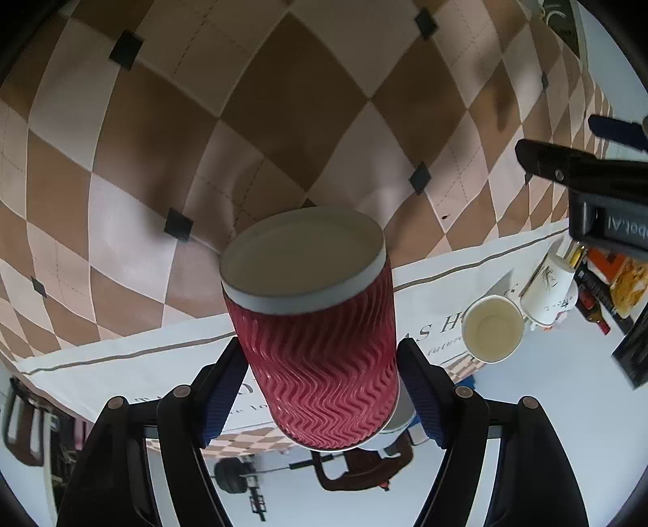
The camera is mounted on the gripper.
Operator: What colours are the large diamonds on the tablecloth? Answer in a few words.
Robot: Brown and pale beige
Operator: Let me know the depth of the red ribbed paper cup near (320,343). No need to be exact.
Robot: I'd say 3 inches.
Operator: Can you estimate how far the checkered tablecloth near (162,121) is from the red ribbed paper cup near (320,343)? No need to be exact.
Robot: ~4 inches
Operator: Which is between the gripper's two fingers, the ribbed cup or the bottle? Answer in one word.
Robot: Cup
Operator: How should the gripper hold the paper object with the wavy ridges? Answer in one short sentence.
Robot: Grip it gently around its sides so the paper wall doesn't get crushed.
